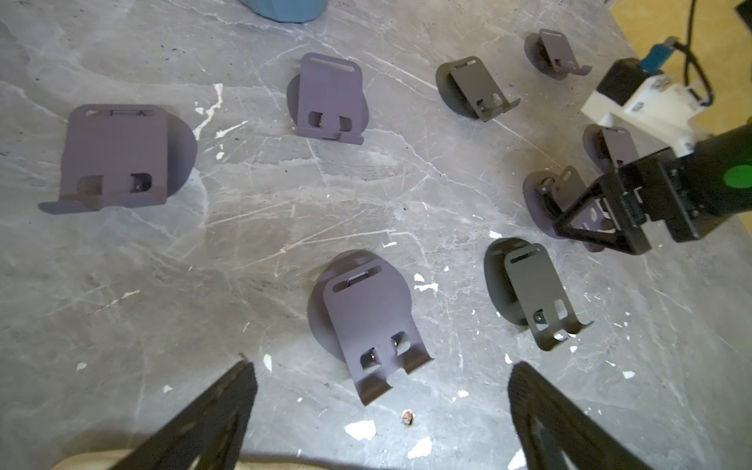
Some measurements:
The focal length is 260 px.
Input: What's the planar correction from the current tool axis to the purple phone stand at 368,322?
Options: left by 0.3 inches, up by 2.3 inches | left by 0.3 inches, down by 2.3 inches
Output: left by 0.3 inches, down by 2.3 inches
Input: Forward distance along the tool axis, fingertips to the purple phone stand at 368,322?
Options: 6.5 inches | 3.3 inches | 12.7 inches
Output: 3.3 inches
